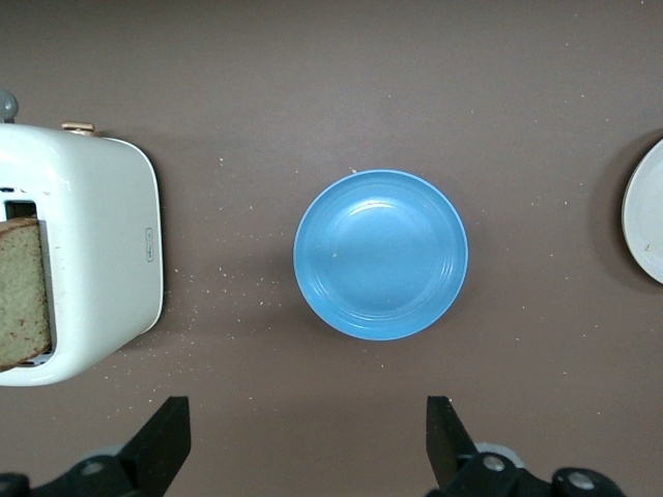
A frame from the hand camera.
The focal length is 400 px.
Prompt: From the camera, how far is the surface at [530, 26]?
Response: 43.8 centimetres

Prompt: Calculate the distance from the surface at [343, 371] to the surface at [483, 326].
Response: 18.2 centimetres

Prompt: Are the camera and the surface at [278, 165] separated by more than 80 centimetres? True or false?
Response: false

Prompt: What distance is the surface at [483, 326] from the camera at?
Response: 49.2 centimetres

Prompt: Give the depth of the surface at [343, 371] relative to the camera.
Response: 50.5 centimetres

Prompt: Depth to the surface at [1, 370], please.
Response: 29.6 centimetres

